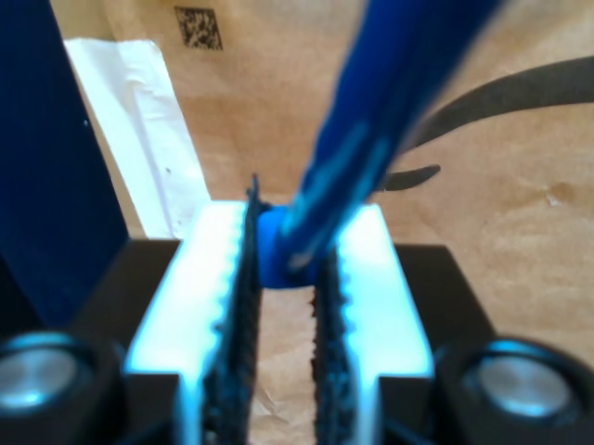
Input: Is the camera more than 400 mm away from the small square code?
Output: no
